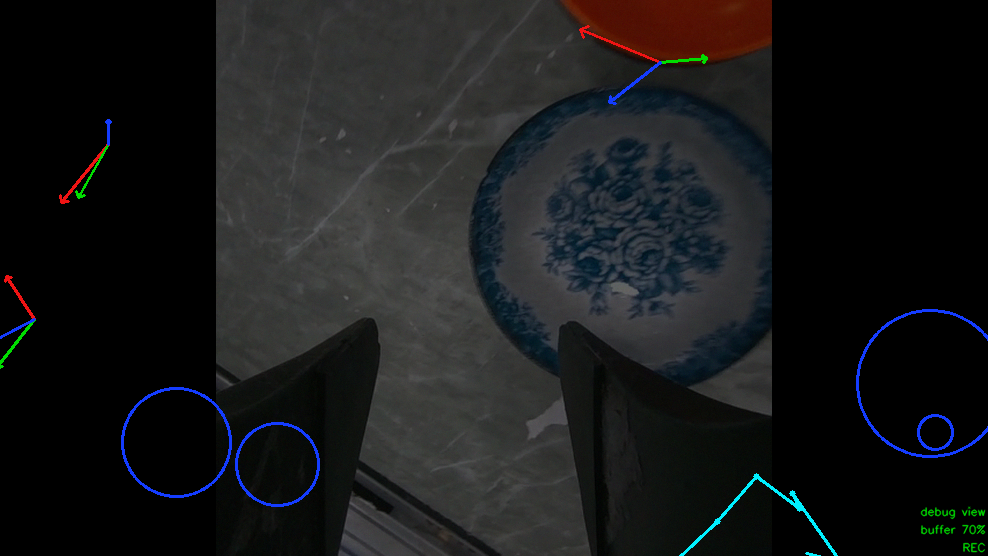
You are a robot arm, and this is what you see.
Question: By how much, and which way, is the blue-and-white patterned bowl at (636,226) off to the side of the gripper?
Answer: About 0.072 m right.

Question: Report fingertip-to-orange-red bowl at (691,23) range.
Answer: 0.124 m in a straight line.

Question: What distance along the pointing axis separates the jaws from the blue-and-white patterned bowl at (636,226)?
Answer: 0.068 m or so.

